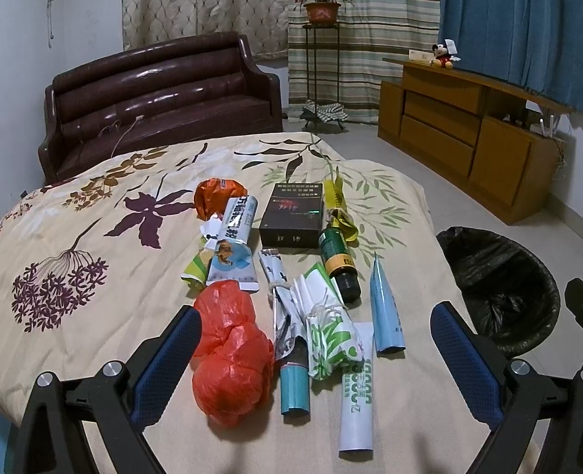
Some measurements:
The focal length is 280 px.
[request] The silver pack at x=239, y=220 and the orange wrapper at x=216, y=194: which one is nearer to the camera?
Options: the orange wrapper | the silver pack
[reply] the silver pack
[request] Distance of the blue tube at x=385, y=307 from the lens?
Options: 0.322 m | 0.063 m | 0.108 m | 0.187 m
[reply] 0.187 m
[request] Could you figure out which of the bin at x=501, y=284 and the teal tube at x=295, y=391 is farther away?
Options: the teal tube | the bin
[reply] the bin
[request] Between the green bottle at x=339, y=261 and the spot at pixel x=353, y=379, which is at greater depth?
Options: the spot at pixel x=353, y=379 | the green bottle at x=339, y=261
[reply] the green bottle at x=339, y=261
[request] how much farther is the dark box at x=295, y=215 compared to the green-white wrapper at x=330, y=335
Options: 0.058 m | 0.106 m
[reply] 0.106 m
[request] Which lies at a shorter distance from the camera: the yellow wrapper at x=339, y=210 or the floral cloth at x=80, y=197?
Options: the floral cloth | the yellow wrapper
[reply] the yellow wrapper
